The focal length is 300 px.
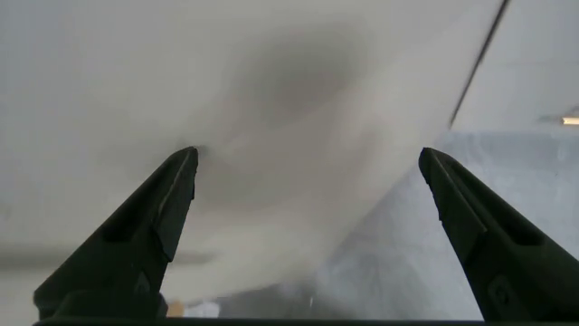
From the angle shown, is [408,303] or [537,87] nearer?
[537,87]

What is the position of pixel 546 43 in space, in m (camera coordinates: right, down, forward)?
(0.298, -0.137, 0.340)

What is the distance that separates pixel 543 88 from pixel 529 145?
26.0 cm

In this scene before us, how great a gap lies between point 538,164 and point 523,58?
0.35 meters

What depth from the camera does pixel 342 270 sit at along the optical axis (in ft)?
2.16

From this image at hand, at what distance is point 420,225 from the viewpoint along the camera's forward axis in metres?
0.63

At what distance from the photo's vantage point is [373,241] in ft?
2.15

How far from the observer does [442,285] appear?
0.58 metres

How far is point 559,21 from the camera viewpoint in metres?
0.31

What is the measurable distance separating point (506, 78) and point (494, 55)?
0.06m

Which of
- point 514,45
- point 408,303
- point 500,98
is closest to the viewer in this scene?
point 514,45

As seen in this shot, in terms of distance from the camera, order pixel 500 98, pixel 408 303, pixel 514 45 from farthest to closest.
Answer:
pixel 408 303 → pixel 500 98 → pixel 514 45

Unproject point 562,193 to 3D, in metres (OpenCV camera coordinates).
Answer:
(0.533, 0.062, 0.572)

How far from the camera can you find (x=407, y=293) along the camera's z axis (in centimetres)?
60.1

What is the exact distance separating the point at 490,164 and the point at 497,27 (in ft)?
1.28

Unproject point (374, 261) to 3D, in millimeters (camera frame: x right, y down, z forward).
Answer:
(188, 217, 642)

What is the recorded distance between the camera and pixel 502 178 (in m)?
0.61

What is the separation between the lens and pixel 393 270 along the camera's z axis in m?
0.62

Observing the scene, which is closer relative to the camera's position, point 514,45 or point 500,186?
point 514,45

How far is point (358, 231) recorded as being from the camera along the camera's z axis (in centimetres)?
67.4

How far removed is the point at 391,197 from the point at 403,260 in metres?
0.14

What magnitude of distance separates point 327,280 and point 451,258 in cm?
26.3

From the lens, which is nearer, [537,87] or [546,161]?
[537,87]
